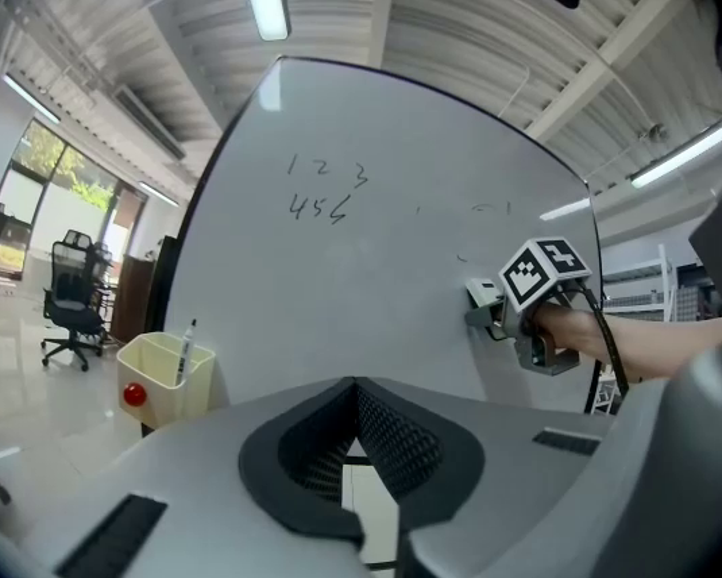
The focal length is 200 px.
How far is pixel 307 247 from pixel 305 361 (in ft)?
0.597

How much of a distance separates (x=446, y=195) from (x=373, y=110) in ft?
0.853

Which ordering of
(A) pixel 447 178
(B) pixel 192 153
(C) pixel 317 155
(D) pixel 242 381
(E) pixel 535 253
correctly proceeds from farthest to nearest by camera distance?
(B) pixel 192 153, (A) pixel 447 178, (C) pixel 317 155, (D) pixel 242 381, (E) pixel 535 253

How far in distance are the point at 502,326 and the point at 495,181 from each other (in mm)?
373

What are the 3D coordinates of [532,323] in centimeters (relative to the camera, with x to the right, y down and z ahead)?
(22.0, 4.7, 21.8)

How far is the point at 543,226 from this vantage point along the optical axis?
0.422 metres

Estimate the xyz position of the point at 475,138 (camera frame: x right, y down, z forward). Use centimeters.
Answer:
(30.1, -38.5, 40.8)

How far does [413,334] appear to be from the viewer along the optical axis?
1.107 feet

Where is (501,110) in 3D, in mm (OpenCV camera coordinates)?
(1344, -1664, 1287)

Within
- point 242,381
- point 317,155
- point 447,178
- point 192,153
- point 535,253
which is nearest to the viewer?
point 535,253

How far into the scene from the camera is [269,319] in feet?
0.992

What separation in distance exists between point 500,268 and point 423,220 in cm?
19.8

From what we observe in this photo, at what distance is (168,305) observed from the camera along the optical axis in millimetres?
274

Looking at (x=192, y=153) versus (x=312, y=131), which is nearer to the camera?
(x=312, y=131)

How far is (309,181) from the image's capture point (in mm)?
330

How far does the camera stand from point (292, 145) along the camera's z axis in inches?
12.97

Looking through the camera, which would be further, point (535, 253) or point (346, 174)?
point (346, 174)

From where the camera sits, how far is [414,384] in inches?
13.02

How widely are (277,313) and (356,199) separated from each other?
9.38 inches

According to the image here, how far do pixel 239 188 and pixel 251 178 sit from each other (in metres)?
0.028

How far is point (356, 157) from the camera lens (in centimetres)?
34.8

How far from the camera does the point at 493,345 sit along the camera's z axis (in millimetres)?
363
